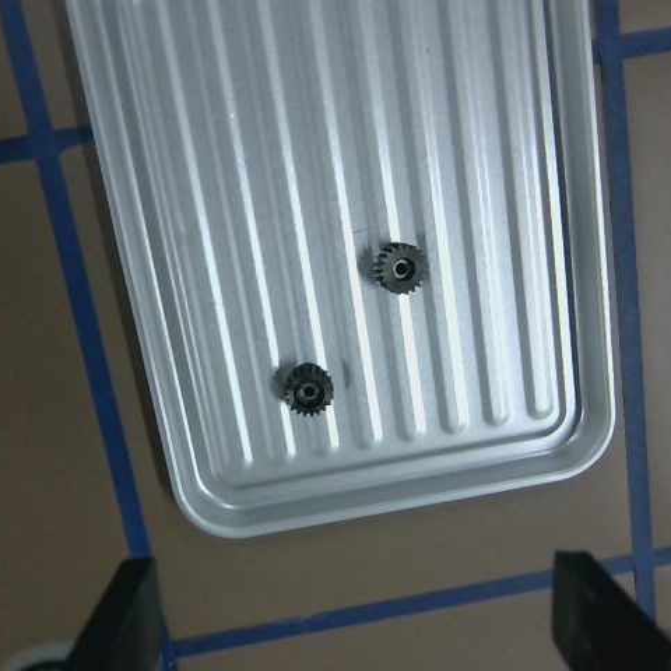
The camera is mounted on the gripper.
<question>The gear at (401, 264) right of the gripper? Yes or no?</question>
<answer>Yes</answer>
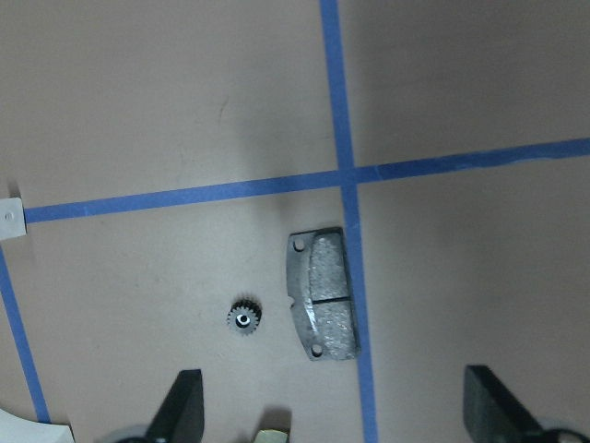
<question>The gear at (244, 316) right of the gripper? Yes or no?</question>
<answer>No</answer>
